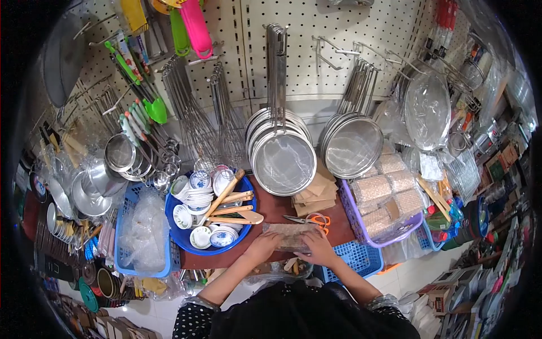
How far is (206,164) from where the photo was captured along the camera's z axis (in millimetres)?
589

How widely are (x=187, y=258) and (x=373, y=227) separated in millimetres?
729

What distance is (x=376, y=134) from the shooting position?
50.2 centimetres

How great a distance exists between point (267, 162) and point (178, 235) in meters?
0.43

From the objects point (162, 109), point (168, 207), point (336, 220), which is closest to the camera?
point (162, 109)

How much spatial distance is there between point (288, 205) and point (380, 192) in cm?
37.5

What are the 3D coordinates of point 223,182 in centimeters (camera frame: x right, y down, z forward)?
(-18.3, 4.1, 56.6)

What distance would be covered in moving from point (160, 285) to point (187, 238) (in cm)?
57.8

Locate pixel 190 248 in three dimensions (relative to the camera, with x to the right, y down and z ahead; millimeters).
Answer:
(-309, 275, 512)

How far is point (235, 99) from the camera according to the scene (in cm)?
45.2

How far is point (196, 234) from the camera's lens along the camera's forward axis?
1.833ft

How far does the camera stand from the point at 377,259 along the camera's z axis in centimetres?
89.9

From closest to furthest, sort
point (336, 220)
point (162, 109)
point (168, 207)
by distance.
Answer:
point (162, 109)
point (168, 207)
point (336, 220)

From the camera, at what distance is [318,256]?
0.47m

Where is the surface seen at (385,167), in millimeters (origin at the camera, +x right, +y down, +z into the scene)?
(422, -11, 591)

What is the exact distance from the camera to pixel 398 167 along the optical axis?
59.9 cm

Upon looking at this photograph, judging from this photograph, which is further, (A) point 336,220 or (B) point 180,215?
(A) point 336,220

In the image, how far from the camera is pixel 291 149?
441 millimetres

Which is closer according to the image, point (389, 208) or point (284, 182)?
point (284, 182)

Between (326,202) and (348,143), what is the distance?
261 mm

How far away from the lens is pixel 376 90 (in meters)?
0.48

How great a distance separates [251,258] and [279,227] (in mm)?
169
